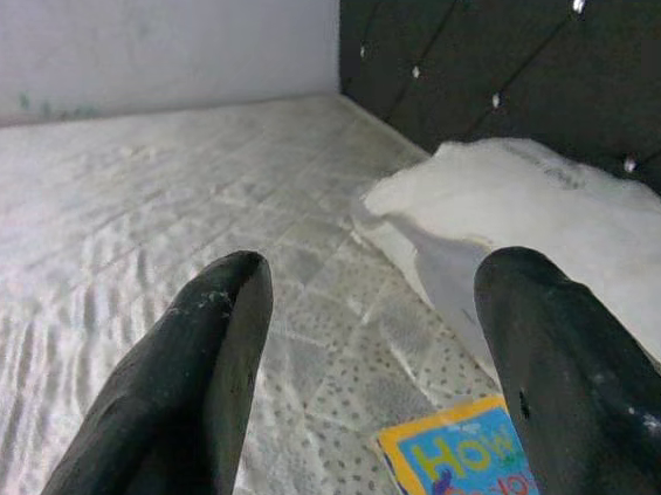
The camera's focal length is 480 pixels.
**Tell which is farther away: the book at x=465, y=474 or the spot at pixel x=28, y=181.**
the spot at pixel x=28, y=181

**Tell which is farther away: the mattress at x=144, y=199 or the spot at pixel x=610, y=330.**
the mattress at x=144, y=199

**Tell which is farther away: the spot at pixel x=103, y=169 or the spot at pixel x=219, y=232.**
the spot at pixel x=103, y=169

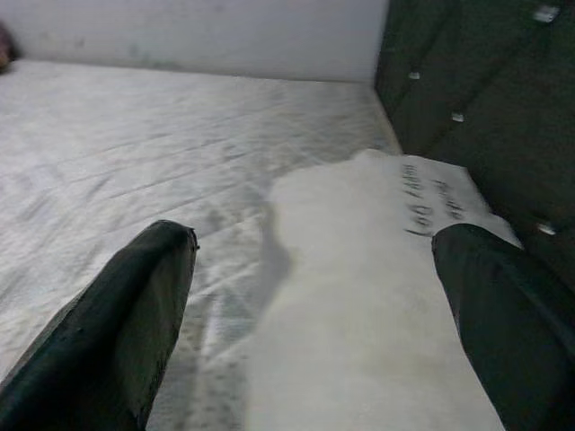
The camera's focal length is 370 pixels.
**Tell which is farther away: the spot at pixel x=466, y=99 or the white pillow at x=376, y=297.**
the spot at pixel x=466, y=99

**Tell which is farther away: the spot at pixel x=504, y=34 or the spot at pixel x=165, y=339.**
the spot at pixel x=504, y=34

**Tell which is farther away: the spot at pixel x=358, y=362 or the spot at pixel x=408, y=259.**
the spot at pixel x=408, y=259

